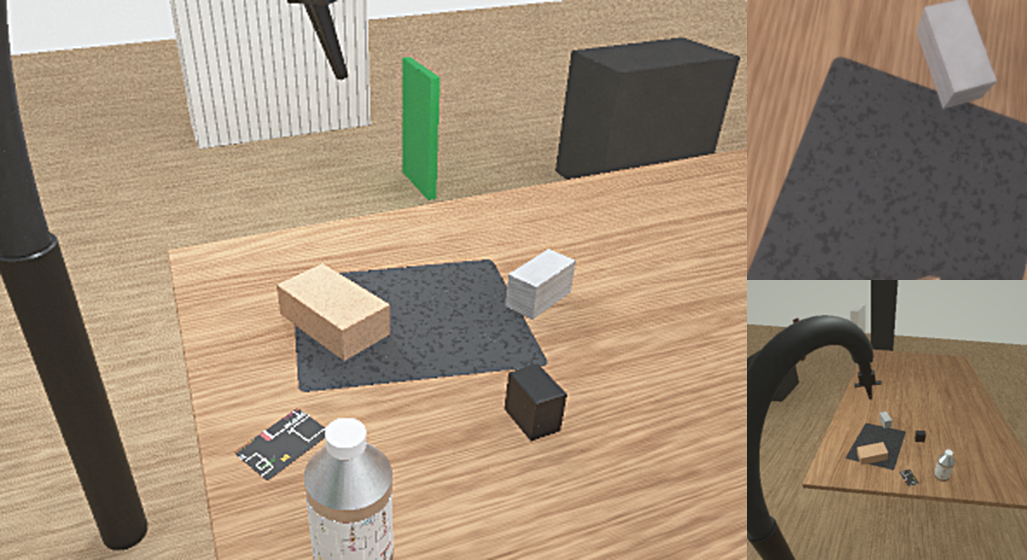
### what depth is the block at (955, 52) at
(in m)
0.436

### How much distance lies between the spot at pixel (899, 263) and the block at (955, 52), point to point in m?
0.200

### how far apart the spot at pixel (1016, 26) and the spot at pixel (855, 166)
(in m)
0.230

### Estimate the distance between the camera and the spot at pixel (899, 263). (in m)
0.437

